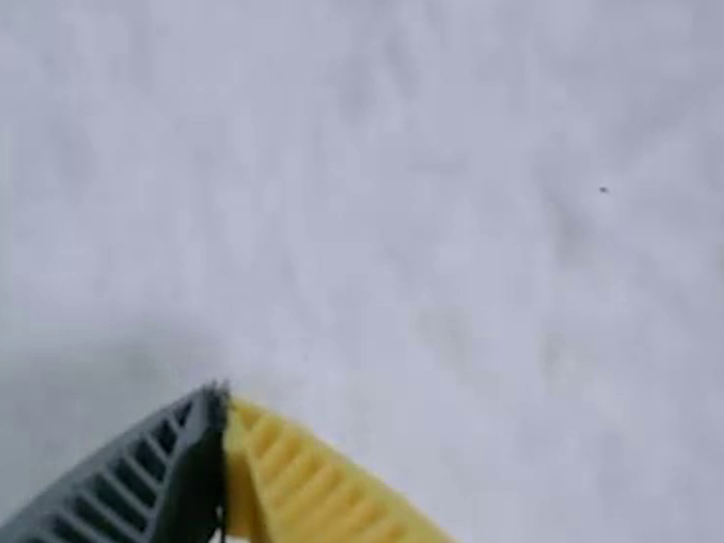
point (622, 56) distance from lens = 5.5 inches.
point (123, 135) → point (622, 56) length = 3.0 inches.
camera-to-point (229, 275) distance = 5.2 inches.
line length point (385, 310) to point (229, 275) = 0.9 inches.
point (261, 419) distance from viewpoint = 4.7 inches.
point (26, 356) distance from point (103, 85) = 1.7 inches.
